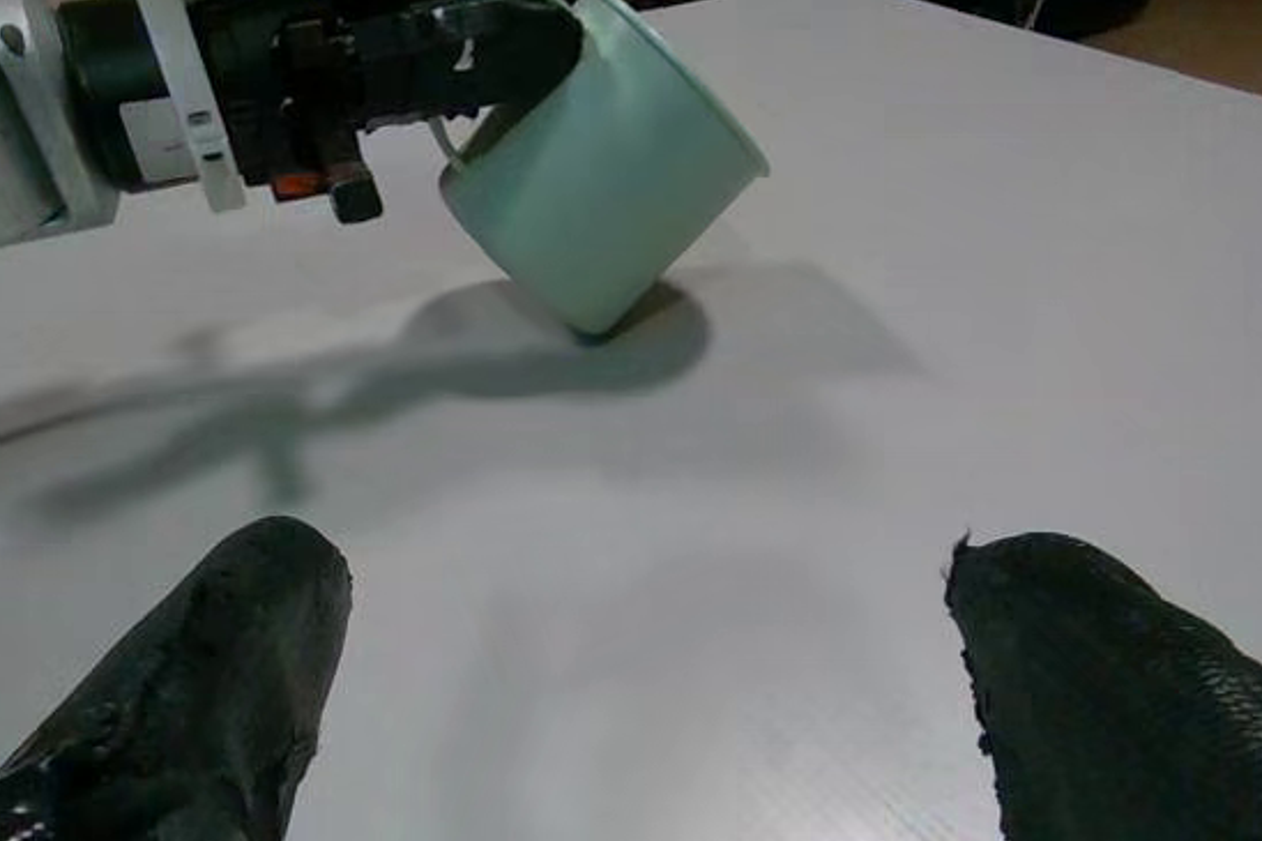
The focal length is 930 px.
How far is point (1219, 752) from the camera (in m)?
0.064
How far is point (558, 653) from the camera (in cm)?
24.8
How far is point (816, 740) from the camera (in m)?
0.226
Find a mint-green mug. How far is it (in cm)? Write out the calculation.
Position in the image: (593, 187)
Edges: (491, 256), (681, 65)
Size in pixels = √((681 - 491)² + (256 - 65)²) = 269 px
Actual size ≈ 8.4 cm
Depth = focal length · actual size / size in pixels = 930 · 8.4 / 269 = 29.0 cm
